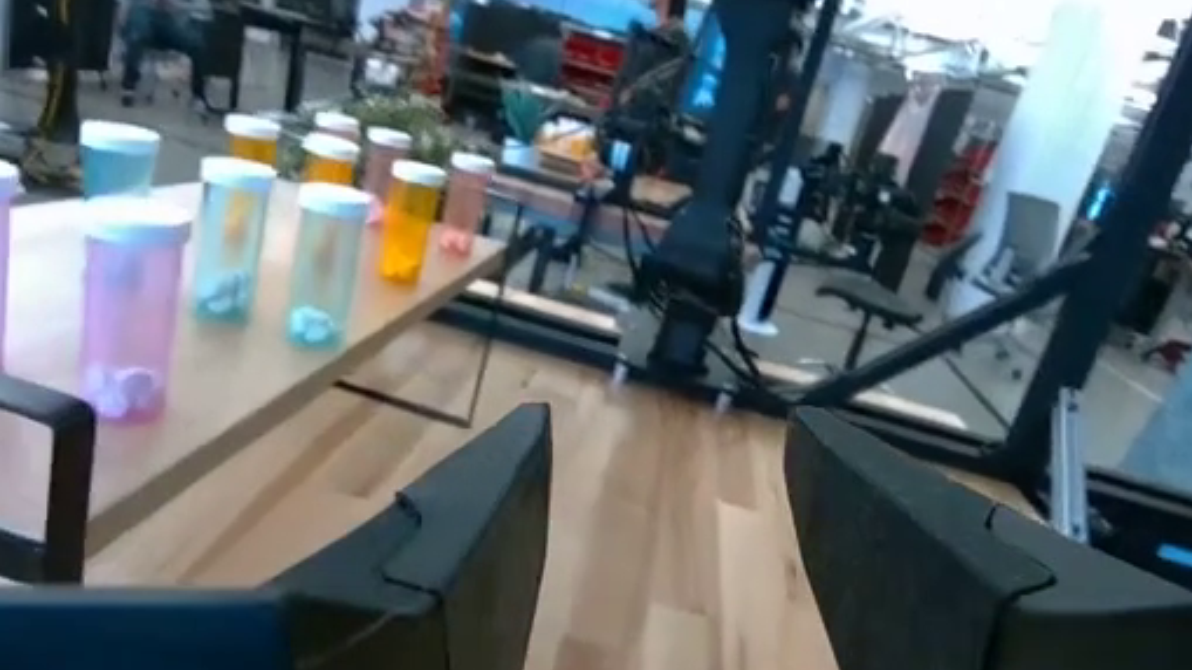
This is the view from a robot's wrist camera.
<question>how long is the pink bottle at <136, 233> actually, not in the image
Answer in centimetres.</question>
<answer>6.5 cm.</answer>
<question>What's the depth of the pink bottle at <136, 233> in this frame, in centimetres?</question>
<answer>It's roughly 20.0 cm from the lens.</answer>
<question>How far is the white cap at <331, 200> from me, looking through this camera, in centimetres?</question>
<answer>It's about 28.4 cm away.</answer>
